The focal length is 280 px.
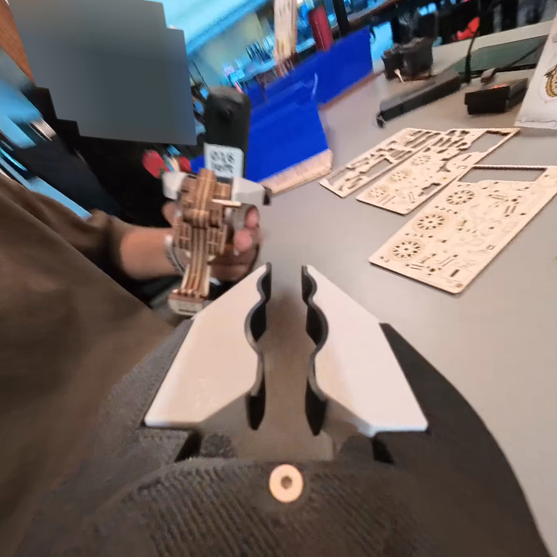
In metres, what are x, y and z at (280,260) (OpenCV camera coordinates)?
(0.005, -0.022, 0.358)

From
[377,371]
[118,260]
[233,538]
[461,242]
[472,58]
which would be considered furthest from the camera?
[472,58]

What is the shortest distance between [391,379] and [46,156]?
1521 millimetres

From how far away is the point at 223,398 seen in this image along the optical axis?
68 mm

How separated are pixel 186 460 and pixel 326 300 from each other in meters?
0.067

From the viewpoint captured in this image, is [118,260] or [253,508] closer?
[253,508]

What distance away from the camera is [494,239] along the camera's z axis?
218mm

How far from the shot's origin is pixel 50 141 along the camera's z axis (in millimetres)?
1198

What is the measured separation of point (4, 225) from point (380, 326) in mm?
355

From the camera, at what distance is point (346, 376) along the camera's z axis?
73 millimetres

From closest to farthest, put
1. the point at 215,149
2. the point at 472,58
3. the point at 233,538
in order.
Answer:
the point at 233,538, the point at 215,149, the point at 472,58

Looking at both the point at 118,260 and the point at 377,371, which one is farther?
the point at 118,260

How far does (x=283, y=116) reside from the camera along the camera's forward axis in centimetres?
51.3

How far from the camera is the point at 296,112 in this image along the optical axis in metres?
0.508

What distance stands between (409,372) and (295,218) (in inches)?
14.51

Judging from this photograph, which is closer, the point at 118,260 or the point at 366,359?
the point at 366,359

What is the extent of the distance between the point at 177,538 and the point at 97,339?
11.48 inches

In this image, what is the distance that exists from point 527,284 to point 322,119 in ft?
1.754

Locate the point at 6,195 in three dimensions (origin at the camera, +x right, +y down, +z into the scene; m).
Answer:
(-0.300, -0.090, 0.325)

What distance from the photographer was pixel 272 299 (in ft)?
1.011

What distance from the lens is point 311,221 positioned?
0.391 m

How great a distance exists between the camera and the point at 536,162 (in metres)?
0.260

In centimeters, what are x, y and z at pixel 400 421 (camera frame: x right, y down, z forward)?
(2.8, 3.3, 6.1)
